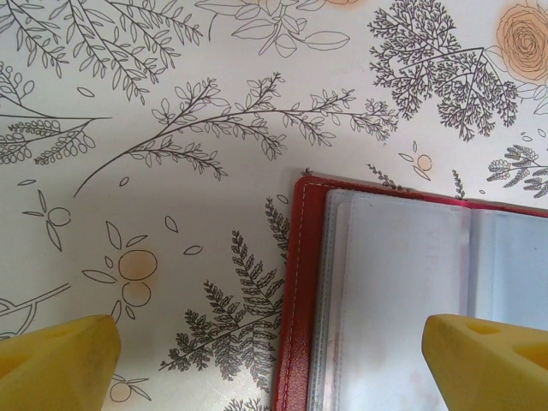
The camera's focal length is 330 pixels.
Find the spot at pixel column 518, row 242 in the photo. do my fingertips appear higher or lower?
lower
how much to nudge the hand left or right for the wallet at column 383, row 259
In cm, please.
4.3 centimeters right
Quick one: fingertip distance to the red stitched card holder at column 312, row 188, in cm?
5.9 centimeters
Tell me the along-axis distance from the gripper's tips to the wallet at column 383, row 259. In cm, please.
4.7 centimeters
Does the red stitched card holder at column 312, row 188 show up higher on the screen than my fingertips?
yes
